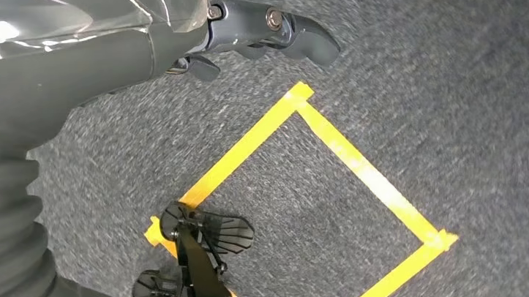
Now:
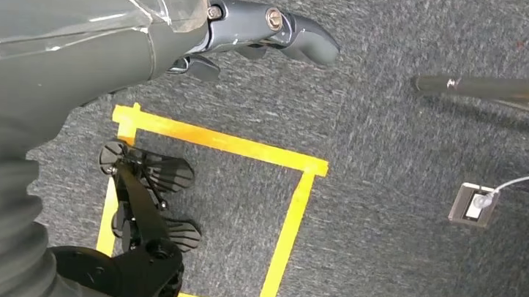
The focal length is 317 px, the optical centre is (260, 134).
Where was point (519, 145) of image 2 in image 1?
out of view
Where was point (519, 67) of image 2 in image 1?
out of view
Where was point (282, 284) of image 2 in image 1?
out of view
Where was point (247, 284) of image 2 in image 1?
out of view
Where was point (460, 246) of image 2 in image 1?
out of view
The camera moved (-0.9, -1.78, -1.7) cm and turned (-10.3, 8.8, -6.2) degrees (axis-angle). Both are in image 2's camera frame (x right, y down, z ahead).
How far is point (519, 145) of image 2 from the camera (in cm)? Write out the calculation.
Match in image 1: out of view, so can't triangulate
Depth ≈ 57.2 cm
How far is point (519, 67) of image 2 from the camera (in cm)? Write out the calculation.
Match in image 1: out of view, so can't triangulate
Depth ≈ 53.3 cm
